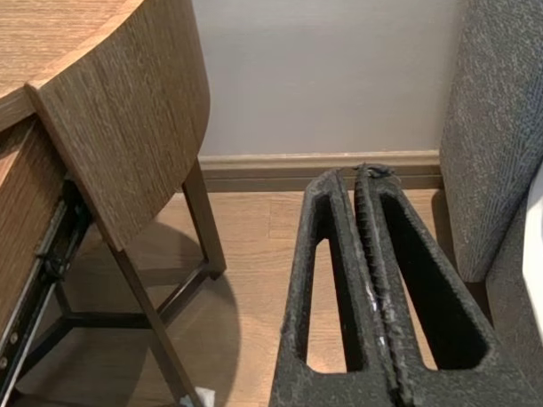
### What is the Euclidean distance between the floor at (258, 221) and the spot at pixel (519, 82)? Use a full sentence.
From the floor at (258, 221) to the spot at pixel (519, 82) it is 66.9 cm.

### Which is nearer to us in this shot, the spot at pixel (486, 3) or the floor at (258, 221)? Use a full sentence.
Weighing the spot at pixel (486, 3) against the floor at (258, 221) for camera distance, the nearer is the spot at pixel (486, 3).

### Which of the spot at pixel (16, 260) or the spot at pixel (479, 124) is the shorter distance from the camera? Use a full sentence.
Of the spot at pixel (16, 260) and the spot at pixel (479, 124), the shallower in depth is the spot at pixel (16, 260).

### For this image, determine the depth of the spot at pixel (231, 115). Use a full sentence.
Seen from the camera, the spot at pixel (231, 115) lies at a depth of 84.0 cm.

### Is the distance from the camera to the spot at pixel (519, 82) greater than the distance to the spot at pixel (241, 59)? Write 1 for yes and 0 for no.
0

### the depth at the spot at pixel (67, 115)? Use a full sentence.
In this image, the depth of the spot at pixel (67, 115) is roughly 30.4 cm.

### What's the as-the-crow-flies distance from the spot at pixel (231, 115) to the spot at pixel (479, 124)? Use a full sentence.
The real-world distance between the spot at pixel (231, 115) and the spot at pixel (479, 124) is approximately 39.2 cm.

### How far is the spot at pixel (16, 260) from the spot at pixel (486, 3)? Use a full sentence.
The direct distance between the spot at pixel (16, 260) and the spot at pixel (486, 3) works out to 43.1 cm.

